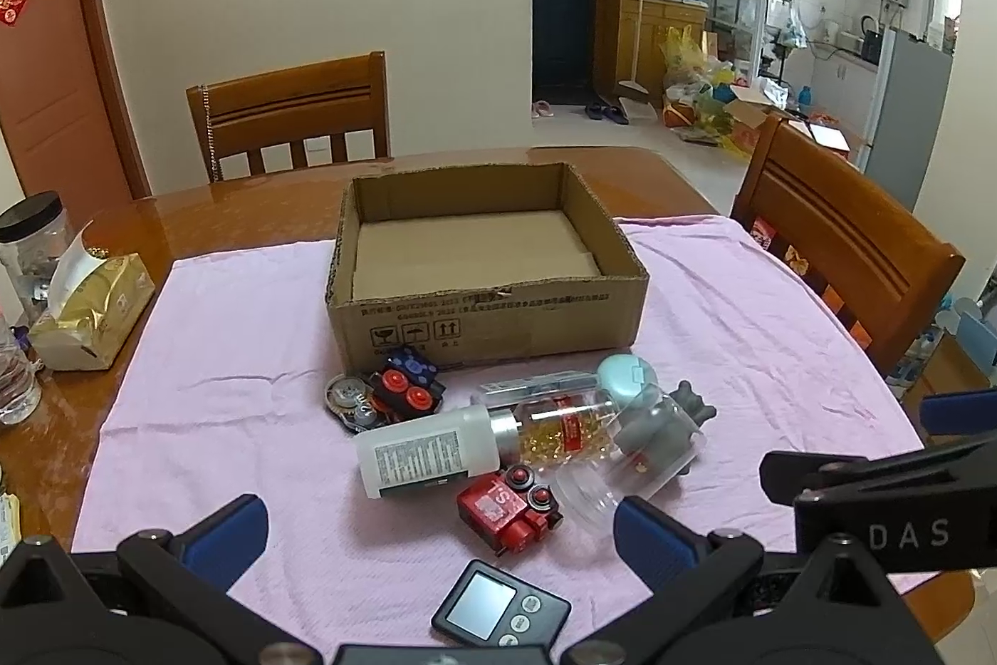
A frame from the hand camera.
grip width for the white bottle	3.7 centimeters
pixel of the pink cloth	column 221, row 352
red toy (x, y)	column 505, row 509
